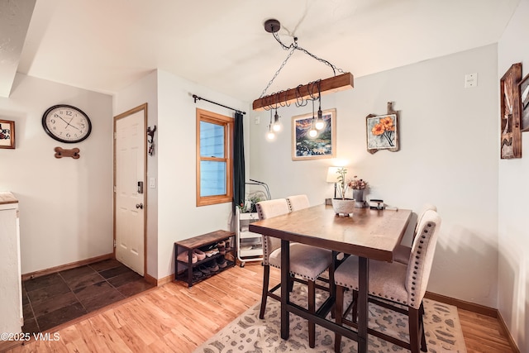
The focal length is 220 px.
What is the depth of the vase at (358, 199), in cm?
265.4
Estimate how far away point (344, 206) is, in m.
2.10
